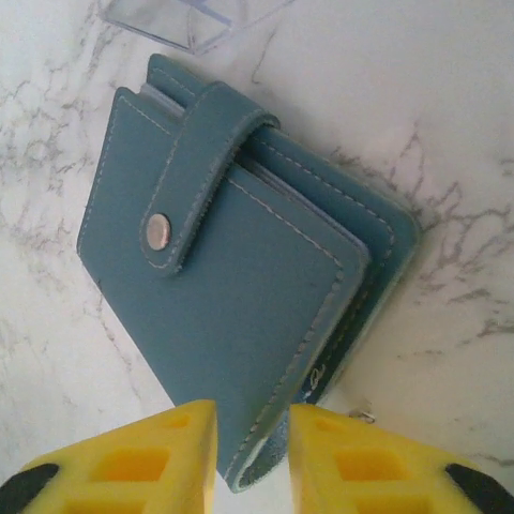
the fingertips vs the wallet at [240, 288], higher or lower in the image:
lower
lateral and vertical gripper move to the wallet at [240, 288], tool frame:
3 millimetres left, then 26 millimetres up
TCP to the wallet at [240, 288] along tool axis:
15 millimetres
